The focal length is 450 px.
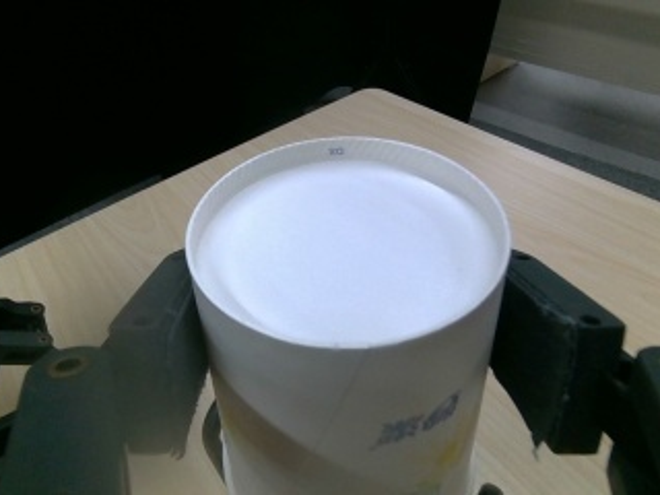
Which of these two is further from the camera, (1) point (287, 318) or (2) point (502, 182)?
(2) point (502, 182)

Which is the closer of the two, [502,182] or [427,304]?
[427,304]

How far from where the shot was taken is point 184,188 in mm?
462

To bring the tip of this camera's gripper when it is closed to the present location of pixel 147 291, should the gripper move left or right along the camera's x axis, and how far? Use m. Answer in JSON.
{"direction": "left", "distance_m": 0.036}

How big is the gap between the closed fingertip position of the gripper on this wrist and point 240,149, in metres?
0.43

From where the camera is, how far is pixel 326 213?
0.09 m

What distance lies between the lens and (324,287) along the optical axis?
7.4cm

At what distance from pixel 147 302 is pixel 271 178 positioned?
3.4 cm

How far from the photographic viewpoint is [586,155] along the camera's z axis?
5.352 feet

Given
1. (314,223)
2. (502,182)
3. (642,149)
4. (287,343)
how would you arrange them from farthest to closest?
1. (642,149)
2. (502,182)
3. (314,223)
4. (287,343)

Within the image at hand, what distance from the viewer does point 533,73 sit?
82.54 inches

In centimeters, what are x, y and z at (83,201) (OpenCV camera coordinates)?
(-42.6, -8.0, 75.0)

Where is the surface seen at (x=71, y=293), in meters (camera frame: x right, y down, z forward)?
(-0.217, 0.039, 0.363)

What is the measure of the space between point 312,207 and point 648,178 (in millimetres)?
1776

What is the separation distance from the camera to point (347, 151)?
0.09m

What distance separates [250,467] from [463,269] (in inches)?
2.17

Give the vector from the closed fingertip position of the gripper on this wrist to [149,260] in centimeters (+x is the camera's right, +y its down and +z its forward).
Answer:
(-16.2, 0.5, 27.3)

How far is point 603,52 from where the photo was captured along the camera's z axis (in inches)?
57.06

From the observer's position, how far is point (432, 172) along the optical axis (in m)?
0.09

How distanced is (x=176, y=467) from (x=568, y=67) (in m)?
1.74

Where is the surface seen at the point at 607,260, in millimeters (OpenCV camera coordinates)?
(211, 10, 352)

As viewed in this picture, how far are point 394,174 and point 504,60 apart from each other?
230.6 cm

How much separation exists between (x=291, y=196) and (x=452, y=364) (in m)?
0.04

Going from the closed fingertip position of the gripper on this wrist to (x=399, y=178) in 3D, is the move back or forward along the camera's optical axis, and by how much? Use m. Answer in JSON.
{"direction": "back", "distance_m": 0.022}

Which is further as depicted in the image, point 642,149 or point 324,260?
point 642,149

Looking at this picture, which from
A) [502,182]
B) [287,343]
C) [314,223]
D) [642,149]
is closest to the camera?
[287,343]

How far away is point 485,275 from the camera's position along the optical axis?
74 mm
